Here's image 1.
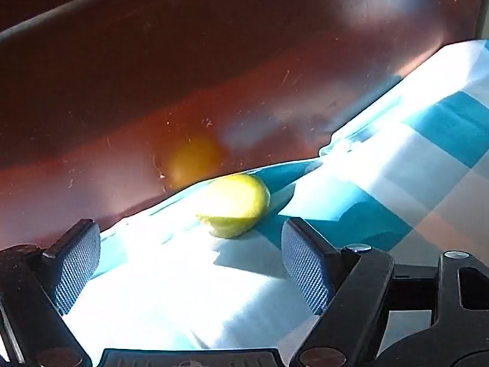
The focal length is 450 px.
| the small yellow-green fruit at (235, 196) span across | 3 centimetres |
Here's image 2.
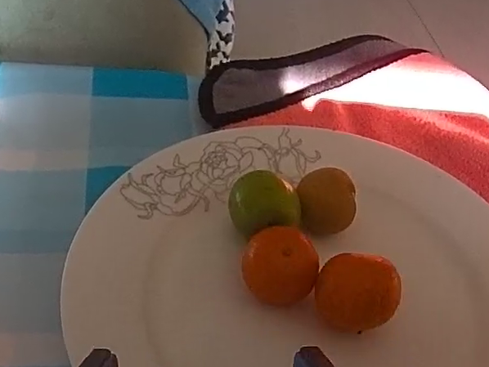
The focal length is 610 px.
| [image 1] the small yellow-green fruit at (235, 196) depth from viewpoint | 20 centimetres |
